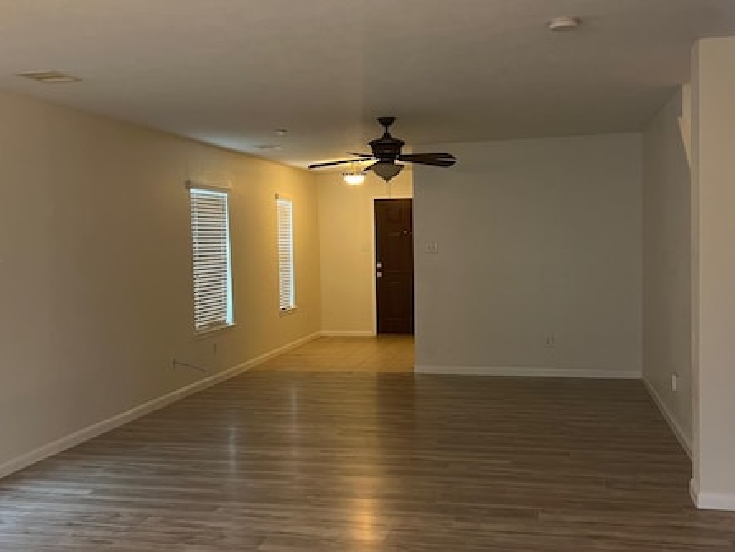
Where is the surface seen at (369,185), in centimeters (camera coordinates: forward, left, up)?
(1032, -4, 135)

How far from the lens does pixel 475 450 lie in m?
4.72

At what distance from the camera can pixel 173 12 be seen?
2.92m

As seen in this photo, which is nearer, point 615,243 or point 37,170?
point 37,170

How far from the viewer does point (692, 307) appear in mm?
3666

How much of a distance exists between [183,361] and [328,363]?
2.10 m

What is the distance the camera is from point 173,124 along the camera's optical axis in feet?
18.7

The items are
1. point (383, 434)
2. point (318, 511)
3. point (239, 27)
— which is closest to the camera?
point (239, 27)

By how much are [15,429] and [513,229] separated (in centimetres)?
490

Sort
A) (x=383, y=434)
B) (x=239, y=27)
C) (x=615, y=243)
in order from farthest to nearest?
(x=615, y=243) → (x=383, y=434) → (x=239, y=27)

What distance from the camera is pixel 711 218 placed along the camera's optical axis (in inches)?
137

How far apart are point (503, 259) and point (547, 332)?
0.88 meters

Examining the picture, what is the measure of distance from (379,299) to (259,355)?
106 inches

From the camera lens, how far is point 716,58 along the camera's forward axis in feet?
11.4

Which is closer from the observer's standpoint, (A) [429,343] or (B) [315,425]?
(B) [315,425]

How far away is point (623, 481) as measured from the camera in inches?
159

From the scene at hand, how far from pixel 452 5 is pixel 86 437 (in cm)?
406

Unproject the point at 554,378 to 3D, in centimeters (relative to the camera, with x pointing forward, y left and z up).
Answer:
(711, -191, -104)

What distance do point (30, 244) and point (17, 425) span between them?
46.4 inches

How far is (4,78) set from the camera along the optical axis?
4018mm

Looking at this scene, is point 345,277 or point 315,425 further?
point 345,277

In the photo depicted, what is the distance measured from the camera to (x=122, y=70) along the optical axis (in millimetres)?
3868

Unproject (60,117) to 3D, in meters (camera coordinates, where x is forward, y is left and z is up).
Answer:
(4.88, 2.16, 1.11)
